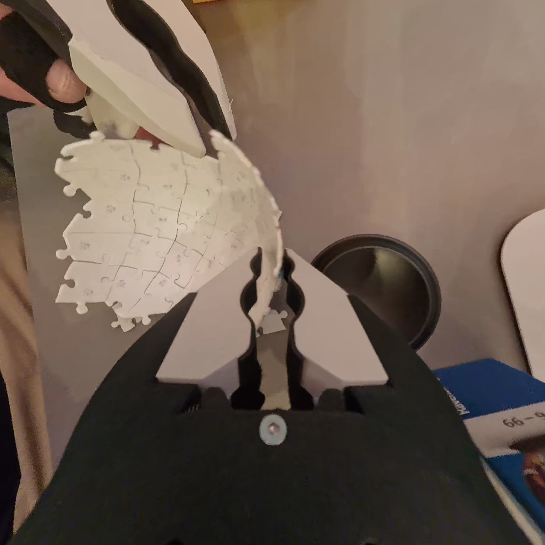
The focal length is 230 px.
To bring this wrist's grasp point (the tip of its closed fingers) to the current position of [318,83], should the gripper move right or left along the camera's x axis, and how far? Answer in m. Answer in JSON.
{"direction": "right", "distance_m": 0.034}

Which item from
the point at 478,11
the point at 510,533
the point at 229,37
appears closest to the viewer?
the point at 510,533

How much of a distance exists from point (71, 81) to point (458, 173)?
0.222 m

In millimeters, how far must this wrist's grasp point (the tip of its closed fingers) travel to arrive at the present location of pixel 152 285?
94

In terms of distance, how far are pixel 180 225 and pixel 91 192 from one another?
2.03 inches

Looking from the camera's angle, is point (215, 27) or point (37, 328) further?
point (37, 328)

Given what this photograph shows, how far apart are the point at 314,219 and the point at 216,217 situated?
71mm

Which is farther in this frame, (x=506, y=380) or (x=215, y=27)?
(x=215, y=27)

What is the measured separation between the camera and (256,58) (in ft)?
0.592

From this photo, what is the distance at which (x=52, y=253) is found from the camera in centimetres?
22.9

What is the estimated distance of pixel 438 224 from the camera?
152mm

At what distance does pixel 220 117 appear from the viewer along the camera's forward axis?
12.0 centimetres

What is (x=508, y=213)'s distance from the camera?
143 mm

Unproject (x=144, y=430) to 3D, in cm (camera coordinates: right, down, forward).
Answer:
(-2.9, 3.6, 5.2)

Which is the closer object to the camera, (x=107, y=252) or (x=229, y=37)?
(x=107, y=252)

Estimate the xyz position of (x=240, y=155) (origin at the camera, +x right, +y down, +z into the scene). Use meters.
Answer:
(-0.016, -0.059, 0.115)

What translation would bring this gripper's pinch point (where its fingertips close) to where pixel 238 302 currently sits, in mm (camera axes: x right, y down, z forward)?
(-14, 26, -63)

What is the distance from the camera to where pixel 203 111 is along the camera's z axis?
0.416 feet

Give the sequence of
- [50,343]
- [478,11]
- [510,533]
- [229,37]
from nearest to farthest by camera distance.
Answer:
1. [510,533]
2. [478,11]
3. [229,37]
4. [50,343]

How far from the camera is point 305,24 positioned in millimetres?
172

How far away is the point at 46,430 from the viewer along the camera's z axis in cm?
23.7

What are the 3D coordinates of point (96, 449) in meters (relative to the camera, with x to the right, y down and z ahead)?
(-0.038, 0.038, 0.049)

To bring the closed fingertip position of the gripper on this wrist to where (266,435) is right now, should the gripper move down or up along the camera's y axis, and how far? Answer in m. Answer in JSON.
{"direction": "down", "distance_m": 0.051}

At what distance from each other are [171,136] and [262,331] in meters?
0.137

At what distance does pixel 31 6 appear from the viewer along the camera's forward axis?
0.258 feet

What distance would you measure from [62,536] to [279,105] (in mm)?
225

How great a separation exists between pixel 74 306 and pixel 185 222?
16.0 cm
